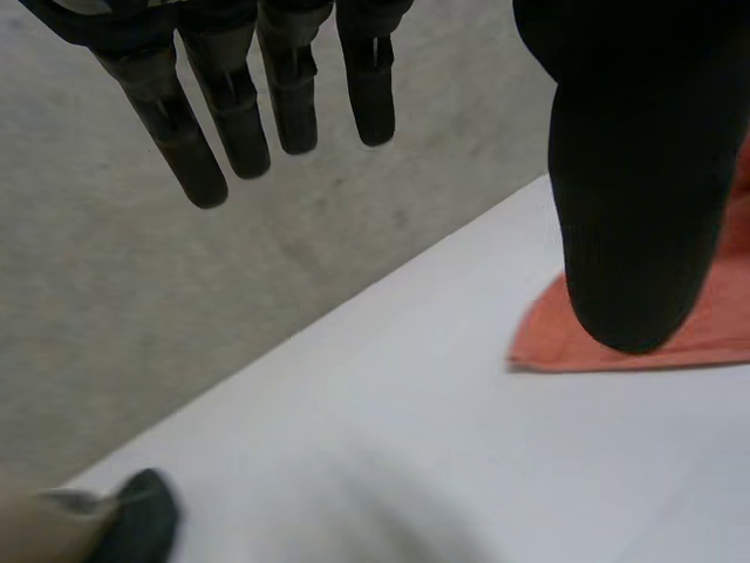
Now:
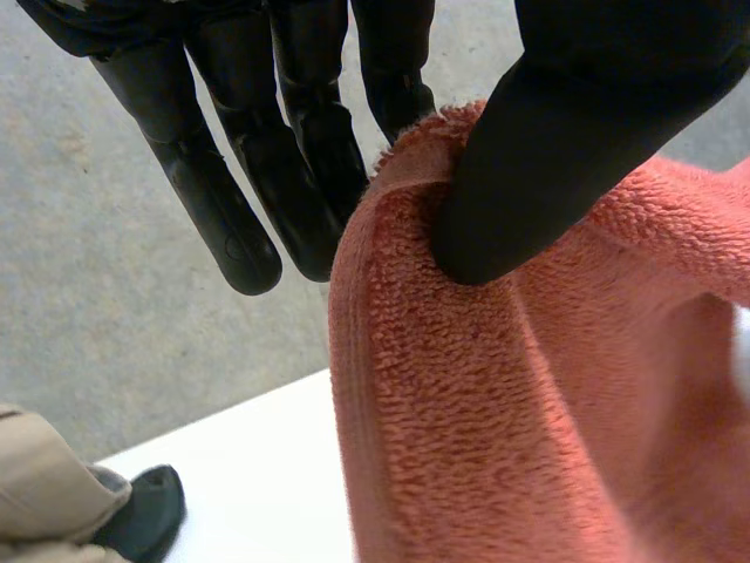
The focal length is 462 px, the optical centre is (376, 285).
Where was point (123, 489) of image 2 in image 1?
[100, 508]
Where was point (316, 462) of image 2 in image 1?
[315, 429]
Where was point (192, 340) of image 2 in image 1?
[153, 327]
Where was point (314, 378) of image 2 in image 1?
[293, 341]
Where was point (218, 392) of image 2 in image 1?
[194, 376]
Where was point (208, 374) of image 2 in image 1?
[178, 360]
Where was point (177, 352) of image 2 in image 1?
[139, 343]
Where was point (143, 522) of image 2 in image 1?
[134, 536]
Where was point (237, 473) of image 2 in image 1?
[231, 457]
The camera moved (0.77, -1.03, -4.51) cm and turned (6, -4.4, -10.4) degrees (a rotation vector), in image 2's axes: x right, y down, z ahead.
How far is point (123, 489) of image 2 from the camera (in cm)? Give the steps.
Same point in image 1: (100, 508)
Lens distortion: small
With the camera's turn undone = (100, 508) rotated by (-6, 4.4, 10.4) degrees = (94, 507)
Shift in x = 94 − 123 = -29 px
Pixels from centre = 94 − 376 = -282 px
Depth = (focal length × move right − pixels from centre × move ahead) / shift = (462 × 0.77 − (-282) × (-4.51)) / (-29) = (355.74 − 1271.82) / (-29) = -916.08 / (-29) = 31.6 cm
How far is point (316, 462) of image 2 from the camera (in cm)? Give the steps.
Same point in image 1: (315, 429)
Lens distortion: small
With the camera's turn undone = (315, 429) rotated by (-6, 4.4, 10.4) degrees = (319, 471)
Shift in y = 471 − 462 = 9 px, too small to triangulate
Depth ≈ 44.4 cm
